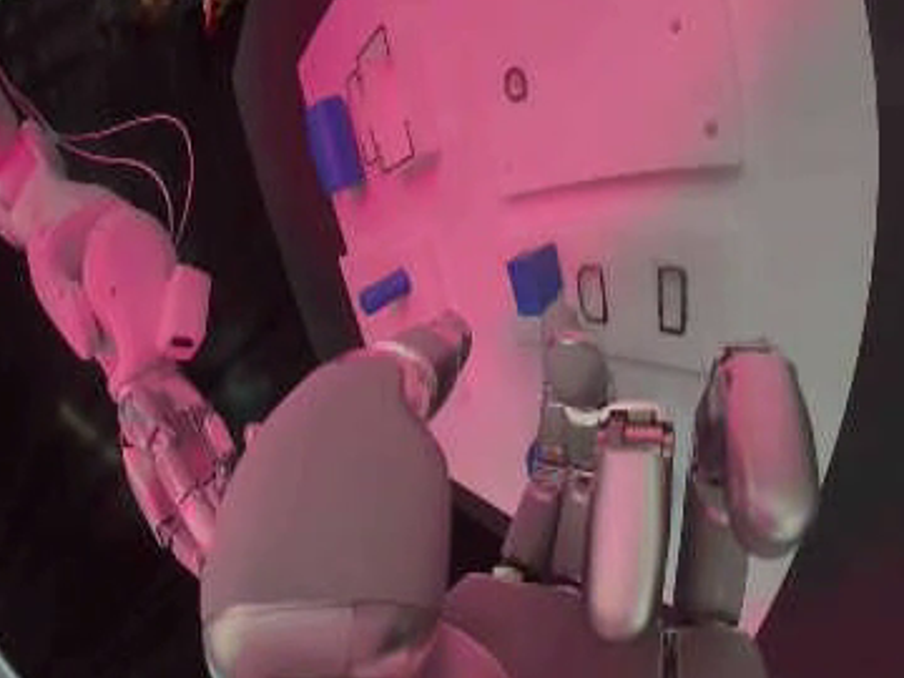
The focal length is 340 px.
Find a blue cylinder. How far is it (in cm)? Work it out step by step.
Pixel: (335, 144)
Endpoints: (322, 100), (343, 190)
Apparent size = √((343 - 322)² + (190 - 100)²) = 92 px
Real size ≈ 6.2 cm
Distance = focal length × real size / apparent size = 340 × 6.2 / 92 = 22.9 cm
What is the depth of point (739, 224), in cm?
9.6
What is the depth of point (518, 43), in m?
0.122
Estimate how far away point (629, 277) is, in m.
0.138
